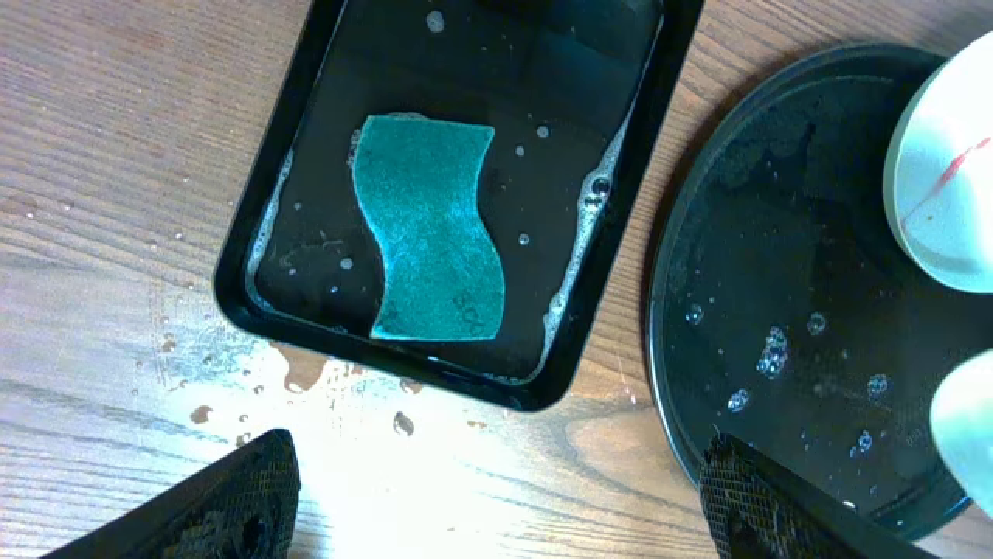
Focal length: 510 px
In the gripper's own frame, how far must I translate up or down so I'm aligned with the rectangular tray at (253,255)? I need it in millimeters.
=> down: 31 mm
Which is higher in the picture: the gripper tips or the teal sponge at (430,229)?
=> the teal sponge at (430,229)
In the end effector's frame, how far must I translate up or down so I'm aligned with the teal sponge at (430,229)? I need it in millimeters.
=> down: 25 mm
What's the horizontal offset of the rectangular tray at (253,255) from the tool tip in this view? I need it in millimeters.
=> left: 128 mm
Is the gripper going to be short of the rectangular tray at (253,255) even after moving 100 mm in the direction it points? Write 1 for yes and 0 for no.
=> 1
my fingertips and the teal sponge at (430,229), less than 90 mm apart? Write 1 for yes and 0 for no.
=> 0
